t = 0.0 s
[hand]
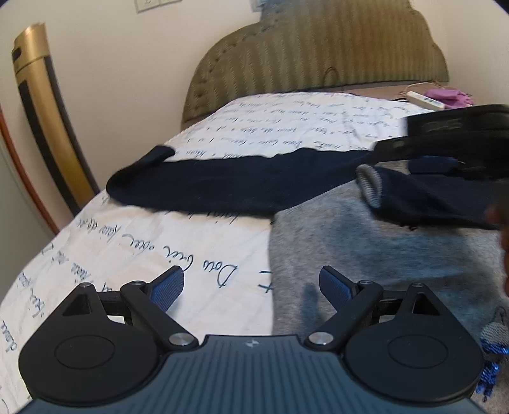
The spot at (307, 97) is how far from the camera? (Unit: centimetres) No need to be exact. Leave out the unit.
60
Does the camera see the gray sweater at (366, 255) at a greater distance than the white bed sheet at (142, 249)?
No.
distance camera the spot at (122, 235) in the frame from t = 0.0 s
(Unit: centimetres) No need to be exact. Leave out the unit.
25
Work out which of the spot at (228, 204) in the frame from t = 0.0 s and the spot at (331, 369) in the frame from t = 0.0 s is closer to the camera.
spot at (331, 369) in the frame from t = 0.0 s
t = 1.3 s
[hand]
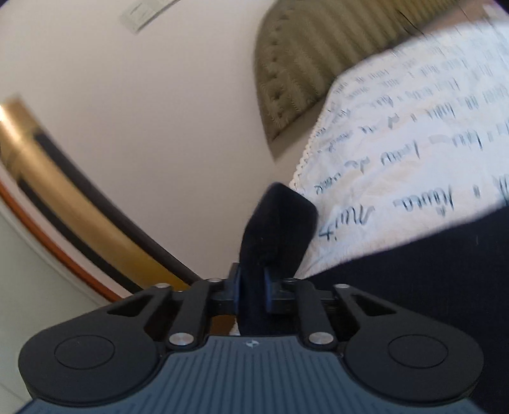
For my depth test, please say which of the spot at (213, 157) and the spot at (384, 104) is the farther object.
spot at (213, 157)
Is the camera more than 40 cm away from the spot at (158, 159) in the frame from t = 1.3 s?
Yes.
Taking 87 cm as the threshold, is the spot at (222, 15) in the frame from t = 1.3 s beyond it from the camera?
No.
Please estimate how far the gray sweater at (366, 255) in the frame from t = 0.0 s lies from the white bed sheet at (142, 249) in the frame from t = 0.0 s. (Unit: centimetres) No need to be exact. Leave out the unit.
22
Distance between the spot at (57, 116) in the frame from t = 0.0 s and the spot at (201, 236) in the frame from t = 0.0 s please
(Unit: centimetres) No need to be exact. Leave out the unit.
65
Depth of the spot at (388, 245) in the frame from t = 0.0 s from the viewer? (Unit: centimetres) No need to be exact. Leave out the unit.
18
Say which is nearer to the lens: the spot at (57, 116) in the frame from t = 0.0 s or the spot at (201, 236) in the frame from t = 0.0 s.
spot at (201, 236) in the frame from t = 0.0 s
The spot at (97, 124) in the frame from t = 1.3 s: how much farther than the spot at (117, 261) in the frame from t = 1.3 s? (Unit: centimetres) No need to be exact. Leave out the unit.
8
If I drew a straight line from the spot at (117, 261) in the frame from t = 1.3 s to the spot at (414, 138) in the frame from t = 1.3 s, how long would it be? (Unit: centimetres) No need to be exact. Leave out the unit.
52
